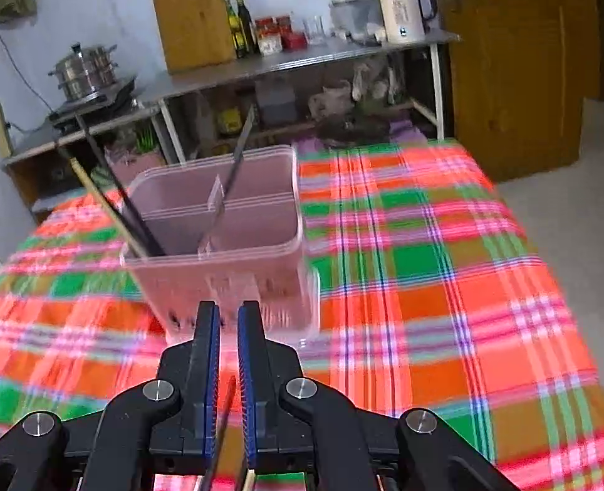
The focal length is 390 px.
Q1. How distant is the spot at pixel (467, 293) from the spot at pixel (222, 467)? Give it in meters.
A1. About 0.253 m.

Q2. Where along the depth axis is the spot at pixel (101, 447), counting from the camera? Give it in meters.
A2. About 0.057 m.

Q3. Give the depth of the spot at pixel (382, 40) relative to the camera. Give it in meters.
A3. About 1.244 m.

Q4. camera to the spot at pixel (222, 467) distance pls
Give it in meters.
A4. About 0.248 m.

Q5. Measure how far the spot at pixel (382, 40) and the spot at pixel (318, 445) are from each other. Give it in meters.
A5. About 1.439 m.

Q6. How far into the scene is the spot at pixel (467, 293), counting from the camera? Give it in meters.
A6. About 0.334 m.

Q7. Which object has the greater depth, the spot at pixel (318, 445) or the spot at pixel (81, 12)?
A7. The spot at pixel (81, 12).

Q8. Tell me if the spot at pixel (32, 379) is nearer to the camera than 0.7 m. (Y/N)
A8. Y.

